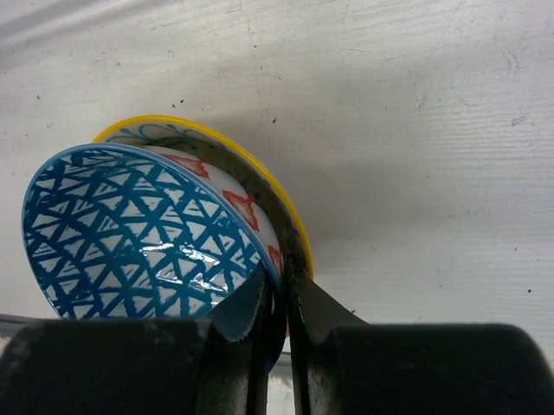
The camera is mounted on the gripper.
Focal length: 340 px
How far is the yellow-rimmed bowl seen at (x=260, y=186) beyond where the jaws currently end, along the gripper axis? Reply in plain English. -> Estimated 0.6 inches.
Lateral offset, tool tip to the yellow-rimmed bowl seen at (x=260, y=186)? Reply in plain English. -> For the yellow-rimmed bowl seen at (x=260, y=186): 0.3 inches to the left.
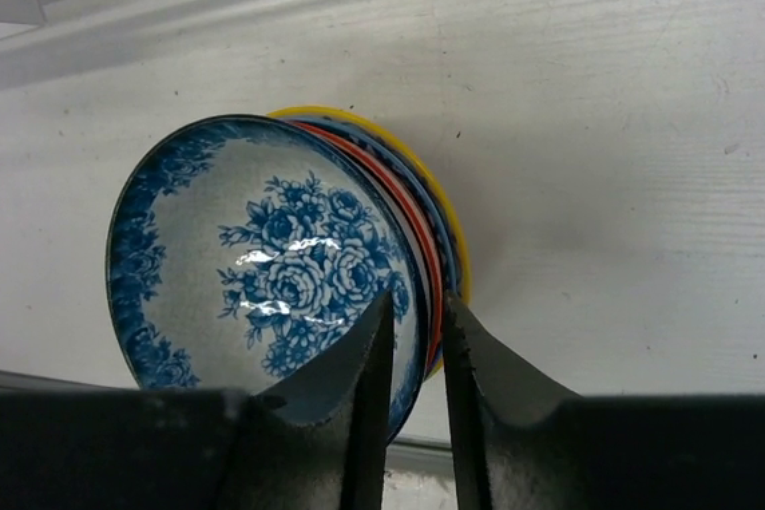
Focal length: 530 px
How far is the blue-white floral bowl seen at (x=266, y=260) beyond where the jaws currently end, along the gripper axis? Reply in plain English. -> Estimated 1.6 inches.
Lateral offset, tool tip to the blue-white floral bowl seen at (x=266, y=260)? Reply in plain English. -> For the blue-white floral bowl seen at (x=266, y=260): 2.4 inches to the left.
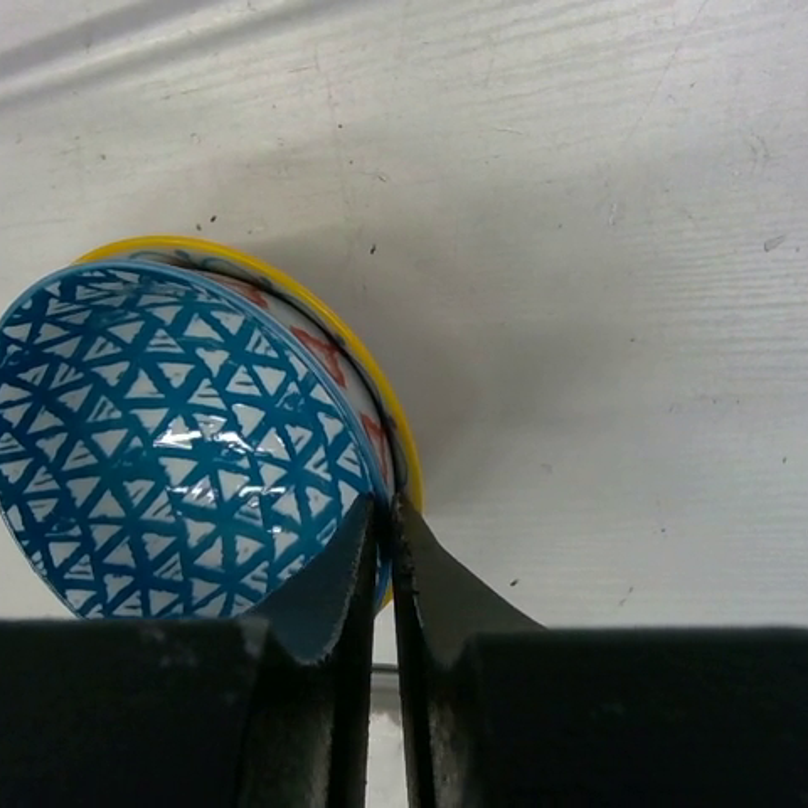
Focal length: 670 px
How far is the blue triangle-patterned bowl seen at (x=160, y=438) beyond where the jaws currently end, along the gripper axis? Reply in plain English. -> Estimated 1.7 inches.
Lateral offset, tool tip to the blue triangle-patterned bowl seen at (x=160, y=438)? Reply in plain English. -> For the blue triangle-patterned bowl seen at (x=160, y=438): 2.8 inches to the left.
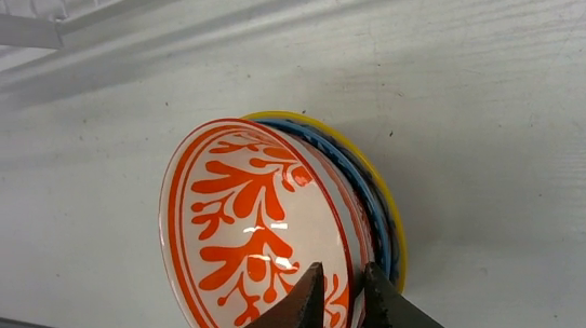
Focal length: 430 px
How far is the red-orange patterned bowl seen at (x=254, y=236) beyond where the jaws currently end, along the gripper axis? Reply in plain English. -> Estimated 1.8 inches.
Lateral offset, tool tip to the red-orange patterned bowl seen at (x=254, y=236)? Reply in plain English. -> For the red-orange patterned bowl seen at (x=254, y=236): 1.8 inches to the left.
